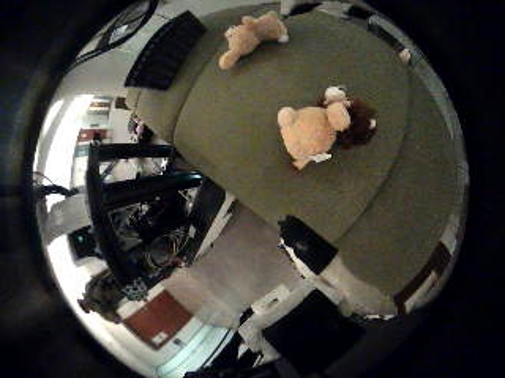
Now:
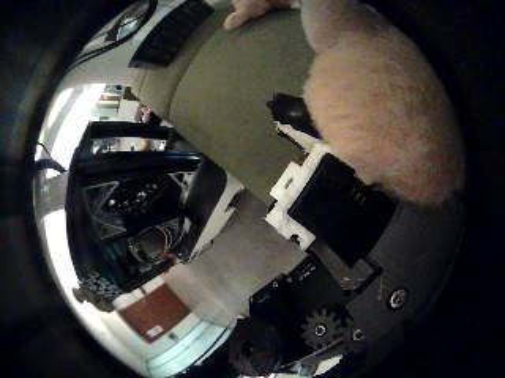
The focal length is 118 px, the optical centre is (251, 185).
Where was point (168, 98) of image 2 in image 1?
[171, 125]
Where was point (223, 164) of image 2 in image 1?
[225, 187]
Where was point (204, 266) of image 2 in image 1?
[204, 269]
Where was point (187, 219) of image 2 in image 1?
[191, 227]
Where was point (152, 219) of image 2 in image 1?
[162, 229]
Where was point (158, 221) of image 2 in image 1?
[167, 230]
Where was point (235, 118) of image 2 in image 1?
[233, 156]
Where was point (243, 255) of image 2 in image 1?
[241, 255]
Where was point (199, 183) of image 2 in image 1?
[201, 196]
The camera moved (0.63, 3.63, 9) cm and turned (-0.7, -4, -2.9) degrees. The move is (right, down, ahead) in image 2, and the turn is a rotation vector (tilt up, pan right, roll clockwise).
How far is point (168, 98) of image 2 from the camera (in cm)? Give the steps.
In image 1: (171, 125)
Lens distortion: too large to triangulate
Depth ≈ 25.3 cm
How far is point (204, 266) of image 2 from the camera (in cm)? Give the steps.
In image 1: (204, 269)
Lens distortion: too large to triangulate
Depth ≈ 108.4 cm
